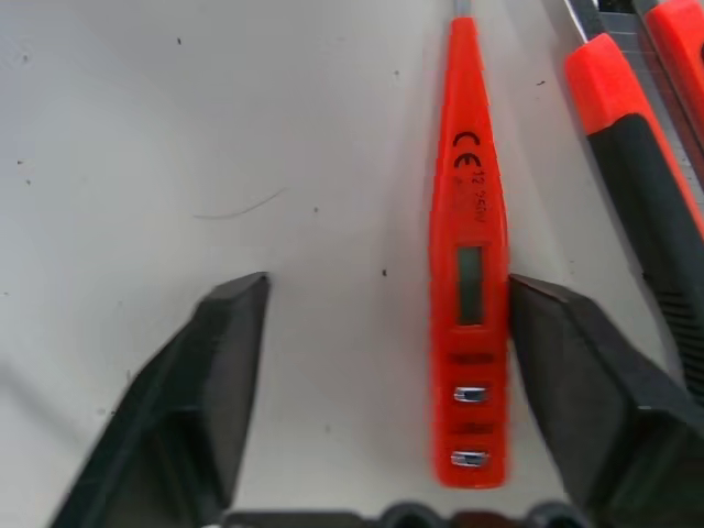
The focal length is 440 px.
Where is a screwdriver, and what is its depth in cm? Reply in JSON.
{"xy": [468, 246], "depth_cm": 9.3}
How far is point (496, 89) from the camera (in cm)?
9.8
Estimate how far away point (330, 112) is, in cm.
10.0
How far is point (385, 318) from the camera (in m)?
0.102
